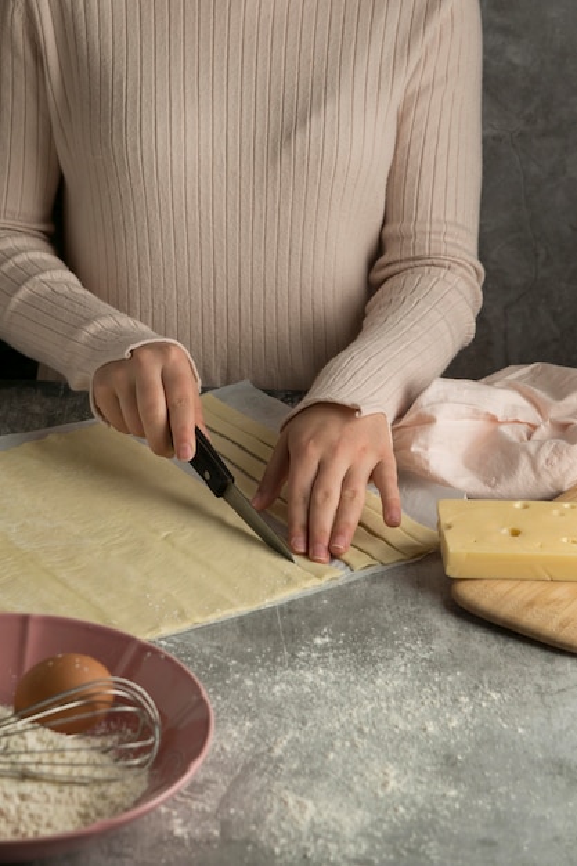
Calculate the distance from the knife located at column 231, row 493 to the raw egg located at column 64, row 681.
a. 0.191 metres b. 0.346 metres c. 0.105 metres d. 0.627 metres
b.
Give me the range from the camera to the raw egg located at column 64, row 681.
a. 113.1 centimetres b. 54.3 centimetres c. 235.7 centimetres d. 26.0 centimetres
a.
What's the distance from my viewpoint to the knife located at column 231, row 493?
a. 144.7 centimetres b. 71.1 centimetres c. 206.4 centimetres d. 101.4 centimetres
a.
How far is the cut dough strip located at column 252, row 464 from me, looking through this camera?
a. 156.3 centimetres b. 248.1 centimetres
a.
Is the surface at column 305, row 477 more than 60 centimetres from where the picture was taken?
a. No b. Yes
b.
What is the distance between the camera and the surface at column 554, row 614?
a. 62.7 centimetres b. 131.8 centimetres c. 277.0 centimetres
b.
